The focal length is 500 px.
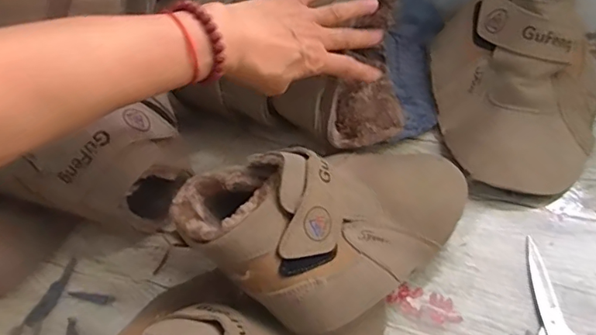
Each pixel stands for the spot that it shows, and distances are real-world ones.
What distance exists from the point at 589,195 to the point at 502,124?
0.355 ft

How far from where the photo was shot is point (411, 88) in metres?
0.552

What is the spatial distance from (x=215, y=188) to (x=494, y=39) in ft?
1.063

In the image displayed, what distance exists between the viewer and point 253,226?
0.355m

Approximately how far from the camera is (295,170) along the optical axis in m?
0.375

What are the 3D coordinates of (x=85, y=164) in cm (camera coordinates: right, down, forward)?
(-17.6, -0.4, 41.5)

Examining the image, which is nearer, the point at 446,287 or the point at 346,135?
the point at 446,287

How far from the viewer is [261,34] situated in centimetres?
38.6

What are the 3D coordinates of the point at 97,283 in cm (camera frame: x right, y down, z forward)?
(-18.8, 10.7, 47.7)

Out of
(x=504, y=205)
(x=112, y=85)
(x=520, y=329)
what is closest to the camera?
(x=112, y=85)

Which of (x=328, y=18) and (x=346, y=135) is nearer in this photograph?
(x=328, y=18)

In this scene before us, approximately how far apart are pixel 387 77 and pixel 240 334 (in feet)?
1.053

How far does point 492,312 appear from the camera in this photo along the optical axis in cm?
44.1

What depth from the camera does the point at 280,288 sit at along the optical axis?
36.9 centimetres

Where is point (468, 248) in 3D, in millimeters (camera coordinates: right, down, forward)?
(161, 75, 472)

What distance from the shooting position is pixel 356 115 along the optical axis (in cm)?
51.6

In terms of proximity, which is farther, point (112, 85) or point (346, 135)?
point (346, 135)

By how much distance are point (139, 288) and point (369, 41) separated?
0.319m

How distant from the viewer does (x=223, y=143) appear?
1.853 ft

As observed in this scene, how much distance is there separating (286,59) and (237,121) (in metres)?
0.157

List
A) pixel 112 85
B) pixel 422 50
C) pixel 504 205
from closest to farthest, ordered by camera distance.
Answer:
pixel 112 85, pixel 504 205, pixel 422 50

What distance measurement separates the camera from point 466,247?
47.2cm

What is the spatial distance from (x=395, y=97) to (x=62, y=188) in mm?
340
